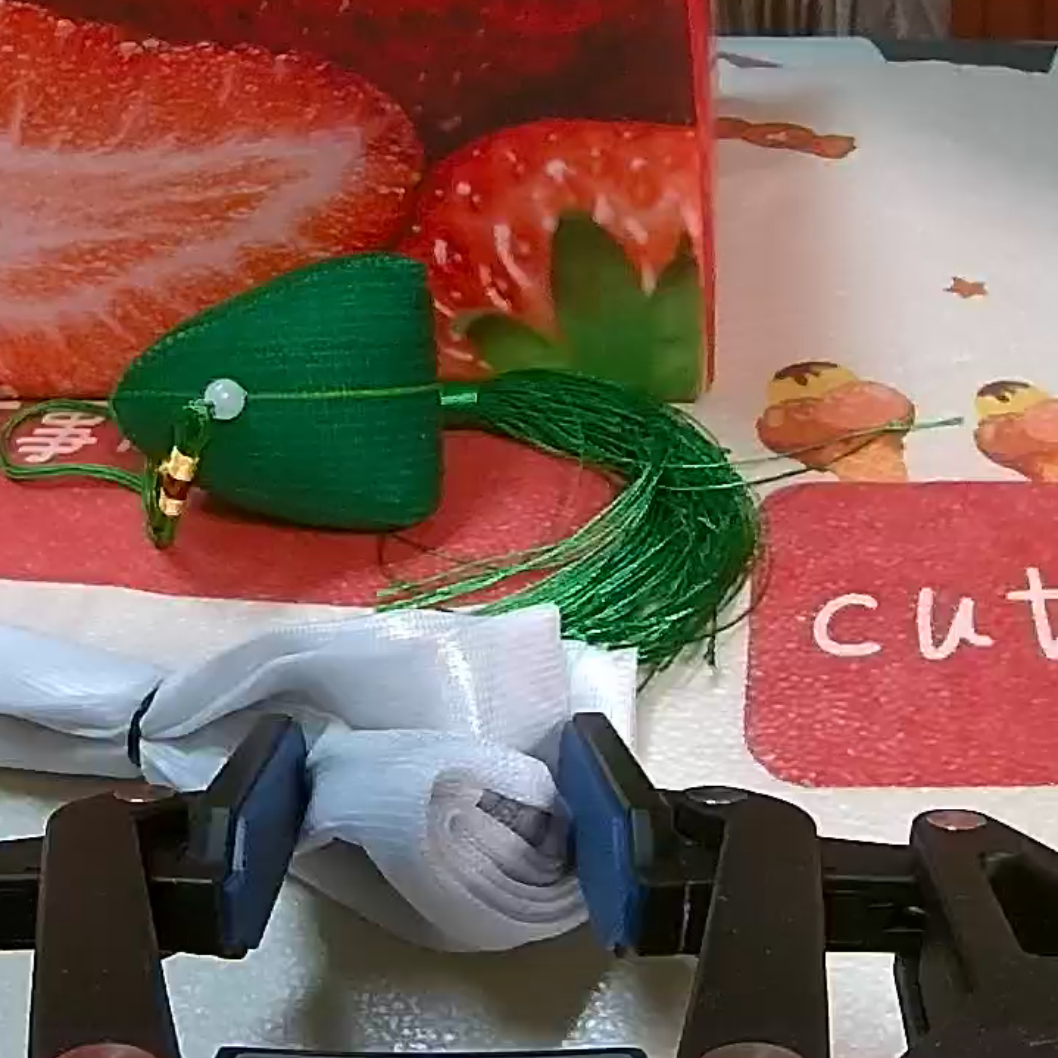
[request] In the camera's frame, with x right, y forward, z up, what is the (x, y, z) position of the long green tassel in centimetres?
[reply] (3.9, 22.3, -0.6)
[request] Give the green pyramid-shaped sachet's coordinates in the camera frame, in centimetres, with axes x right, y forward, z up.
[reply] (-2.7, 22.3, 1.5)
